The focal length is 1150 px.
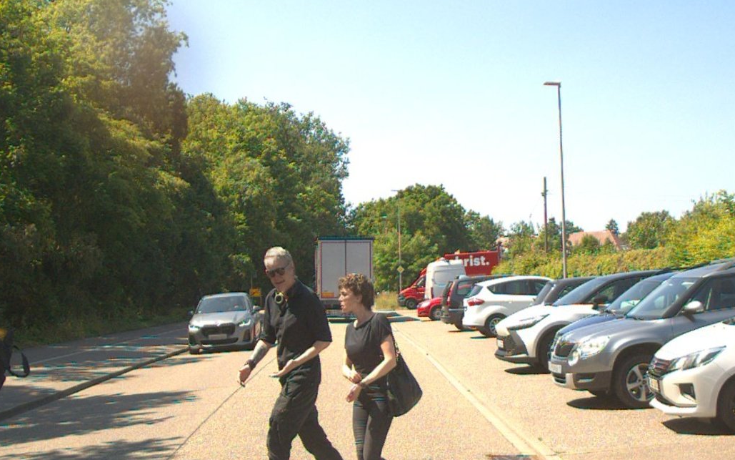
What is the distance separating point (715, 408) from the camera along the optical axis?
11.4 meters

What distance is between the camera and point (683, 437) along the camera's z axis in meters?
11.4

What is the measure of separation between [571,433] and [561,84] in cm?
3207

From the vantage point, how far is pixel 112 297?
47.8 metres

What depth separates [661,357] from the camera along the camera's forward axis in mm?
12149

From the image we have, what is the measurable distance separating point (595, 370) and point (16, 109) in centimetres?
2714

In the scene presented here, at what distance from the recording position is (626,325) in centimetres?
1436

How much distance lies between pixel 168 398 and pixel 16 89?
23161mm

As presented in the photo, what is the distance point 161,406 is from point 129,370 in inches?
370

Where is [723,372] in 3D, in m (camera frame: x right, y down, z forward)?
(3.54, 1.35, 11.43)

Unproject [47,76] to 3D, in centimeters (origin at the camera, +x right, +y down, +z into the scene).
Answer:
(-1053, -479, 3818)

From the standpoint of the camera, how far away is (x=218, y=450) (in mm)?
11247

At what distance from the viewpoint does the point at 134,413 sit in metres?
15.2

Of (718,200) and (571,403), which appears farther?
(718,200)

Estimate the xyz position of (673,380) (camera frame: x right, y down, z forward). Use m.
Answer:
(3.12, 1.46, 11.76)

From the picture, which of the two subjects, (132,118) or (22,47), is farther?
(132,118)

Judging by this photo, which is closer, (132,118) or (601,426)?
(601,426)

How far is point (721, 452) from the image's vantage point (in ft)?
33.1

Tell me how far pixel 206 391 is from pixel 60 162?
66.1 feet

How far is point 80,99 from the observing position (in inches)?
1718

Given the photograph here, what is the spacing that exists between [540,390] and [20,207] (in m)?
23.1

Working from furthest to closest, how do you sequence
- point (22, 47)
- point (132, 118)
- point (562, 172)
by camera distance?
point (132, 118)
point (562, 172)
point (22, 47)

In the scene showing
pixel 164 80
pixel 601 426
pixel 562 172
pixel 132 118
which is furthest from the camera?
pixel 164 80
